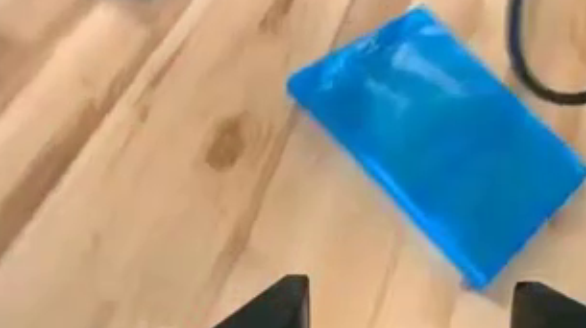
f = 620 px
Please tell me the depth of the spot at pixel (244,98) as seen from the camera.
about 39.9 cm
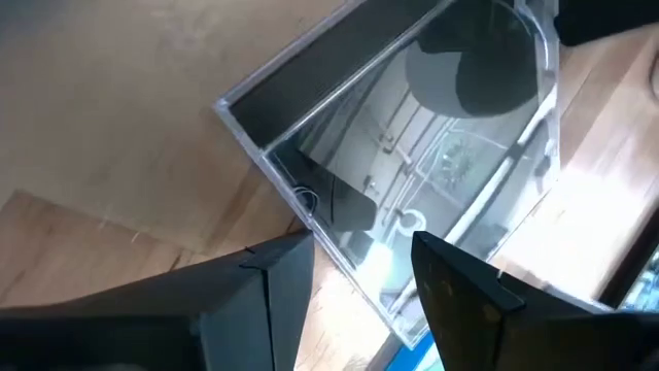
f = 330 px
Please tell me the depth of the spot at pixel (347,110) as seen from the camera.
about 10.0 cm
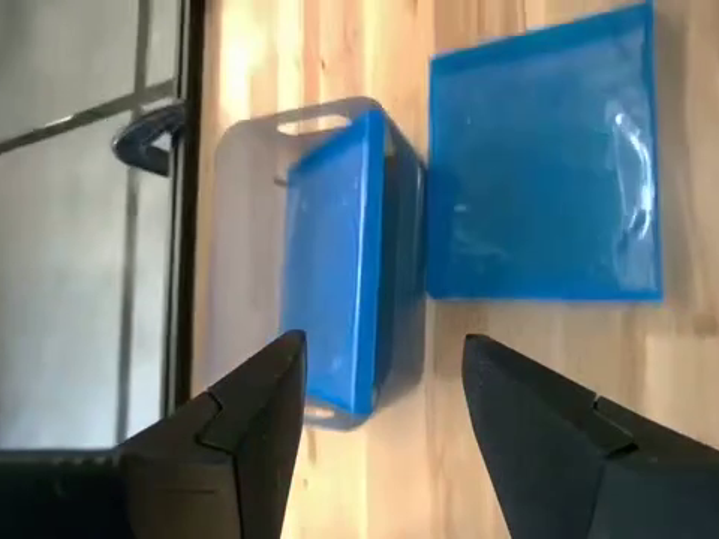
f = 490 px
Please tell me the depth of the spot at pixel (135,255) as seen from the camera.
about 172.7 cm
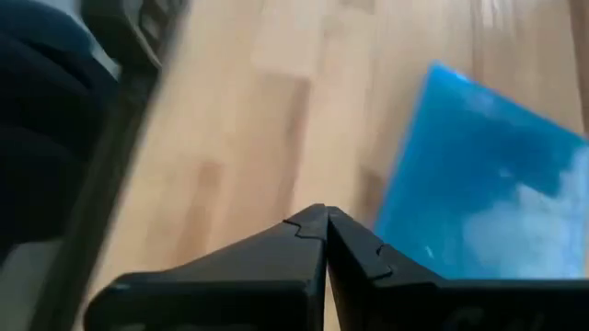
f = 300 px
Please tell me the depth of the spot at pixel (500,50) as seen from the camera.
about 23.4 cm
